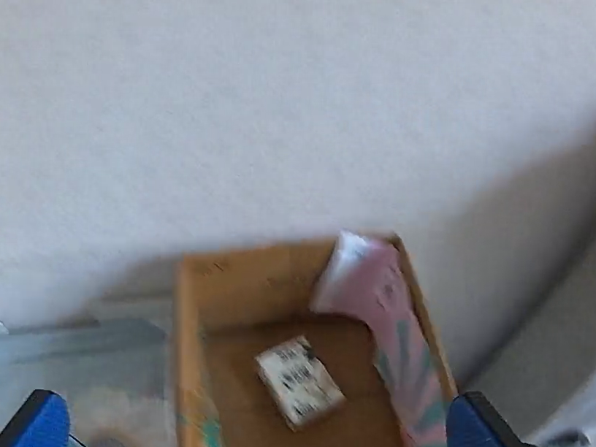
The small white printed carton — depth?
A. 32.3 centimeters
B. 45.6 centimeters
A
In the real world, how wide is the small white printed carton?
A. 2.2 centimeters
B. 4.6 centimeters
B
